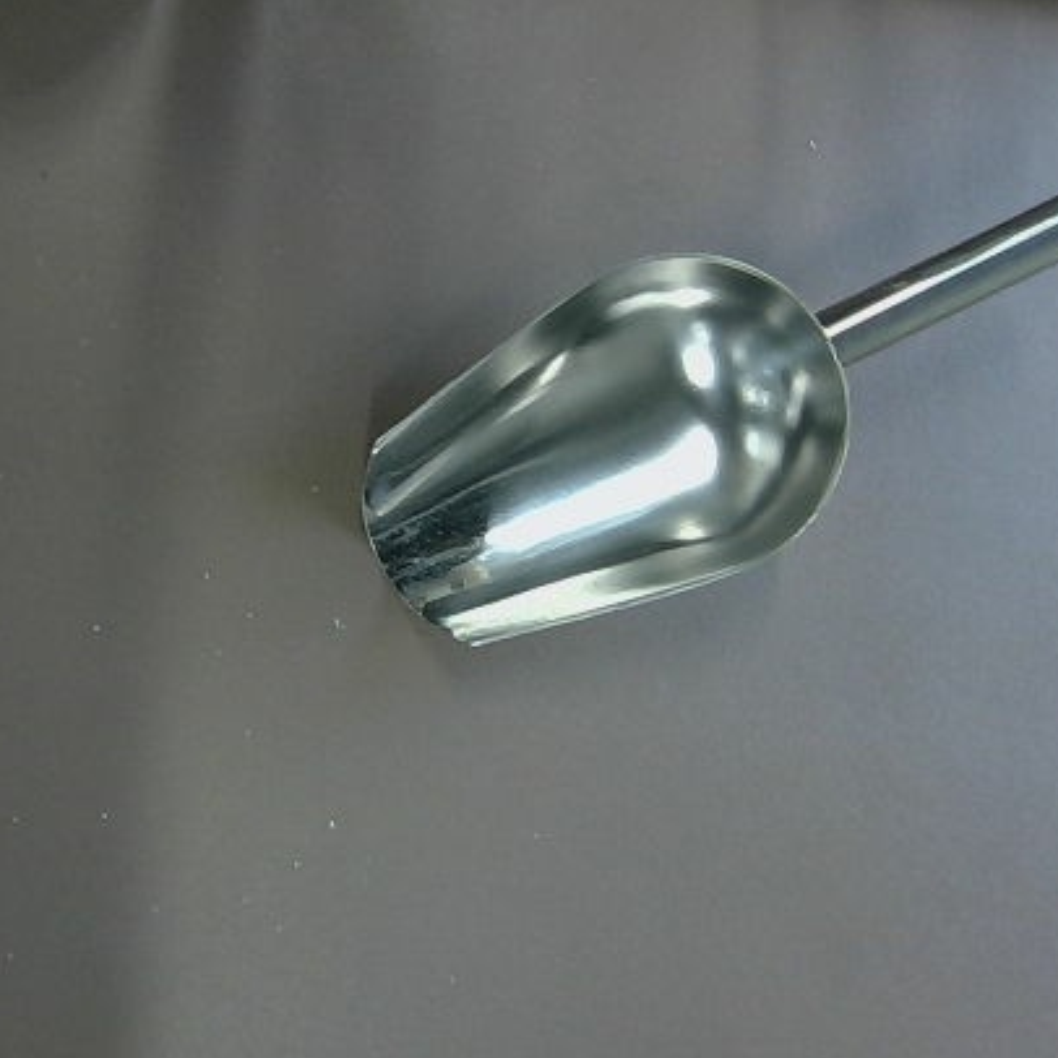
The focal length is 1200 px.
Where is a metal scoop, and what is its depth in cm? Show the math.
Position in the image: (644, 441)
Opposite edges: (665, 259), (825, 500)
Size in pixels = √((825 − 665)² + (500 − 259)²) = 289 px
Real size ≈ 8.7 cm
Distance from the camera = focal length × real size ÷ size in pixels = 1200 × 8.7 ÷ 289 = 36.1 cm
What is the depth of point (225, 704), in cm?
37.6
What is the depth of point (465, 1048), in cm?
37.5
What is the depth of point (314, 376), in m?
0.386
